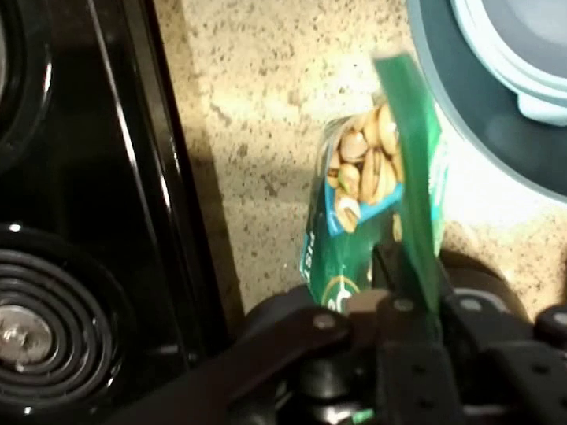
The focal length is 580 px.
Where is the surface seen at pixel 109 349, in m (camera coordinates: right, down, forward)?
(-0.134, 0.107, 0.451)

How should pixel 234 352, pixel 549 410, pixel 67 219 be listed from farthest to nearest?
pixel 67 219, pixel 234 352, pixel 549 410

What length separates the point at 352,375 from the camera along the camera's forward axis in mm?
121

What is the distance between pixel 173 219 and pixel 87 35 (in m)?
0.130

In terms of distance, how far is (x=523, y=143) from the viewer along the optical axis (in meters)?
0.351

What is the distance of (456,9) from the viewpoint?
352 mm

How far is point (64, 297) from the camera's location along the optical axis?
433 mm

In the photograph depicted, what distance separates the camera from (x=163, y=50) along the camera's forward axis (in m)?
0.415

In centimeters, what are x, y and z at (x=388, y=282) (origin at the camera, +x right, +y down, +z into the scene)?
(2.7, 1.8, 14.8)

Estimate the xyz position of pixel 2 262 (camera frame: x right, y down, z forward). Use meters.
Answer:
(-0.203, 0.036, 0.425)

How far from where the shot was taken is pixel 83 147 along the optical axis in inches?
15.27

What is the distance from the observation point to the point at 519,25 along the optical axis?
38.0 centimetres

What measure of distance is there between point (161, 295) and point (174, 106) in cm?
14.1

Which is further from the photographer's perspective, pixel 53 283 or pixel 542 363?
pixel 53 283

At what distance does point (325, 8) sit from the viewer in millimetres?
402

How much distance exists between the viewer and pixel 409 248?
0.147 meters

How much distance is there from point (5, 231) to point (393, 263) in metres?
0.347

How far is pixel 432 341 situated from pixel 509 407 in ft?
0.065

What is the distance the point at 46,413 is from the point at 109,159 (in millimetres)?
237

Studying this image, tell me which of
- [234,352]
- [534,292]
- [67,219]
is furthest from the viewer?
[534,292]

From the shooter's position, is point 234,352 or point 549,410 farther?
point 234,352

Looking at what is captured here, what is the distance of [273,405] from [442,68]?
0.819 feet
